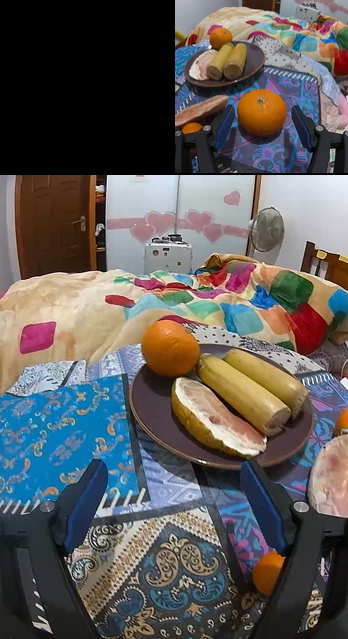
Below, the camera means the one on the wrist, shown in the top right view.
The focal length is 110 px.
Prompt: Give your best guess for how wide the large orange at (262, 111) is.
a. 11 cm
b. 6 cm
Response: b

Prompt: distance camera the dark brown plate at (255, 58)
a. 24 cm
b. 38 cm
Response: a

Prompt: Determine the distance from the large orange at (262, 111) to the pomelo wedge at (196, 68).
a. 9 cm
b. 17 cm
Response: b

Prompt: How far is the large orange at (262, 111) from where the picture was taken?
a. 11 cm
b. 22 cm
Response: a

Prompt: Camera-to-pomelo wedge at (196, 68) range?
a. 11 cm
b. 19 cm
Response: b

